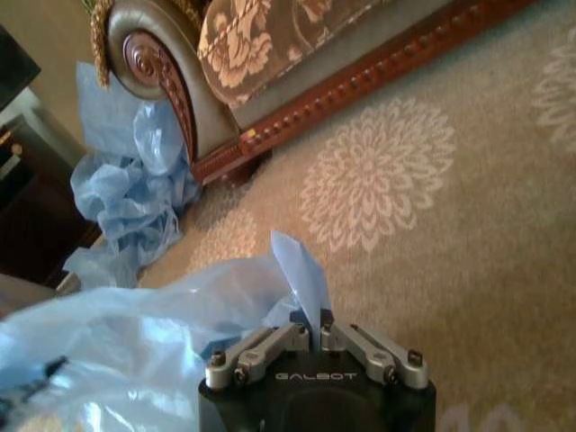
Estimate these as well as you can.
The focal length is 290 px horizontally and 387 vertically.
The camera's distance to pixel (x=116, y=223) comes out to 4.0 ft.
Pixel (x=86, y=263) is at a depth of 4.0 ft.
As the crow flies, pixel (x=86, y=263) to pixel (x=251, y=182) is 2.5 ft.
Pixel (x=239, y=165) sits 3.8 ft from the camera.
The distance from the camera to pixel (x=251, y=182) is 3.9 ft.
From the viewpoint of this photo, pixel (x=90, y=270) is 4.0 ft away.
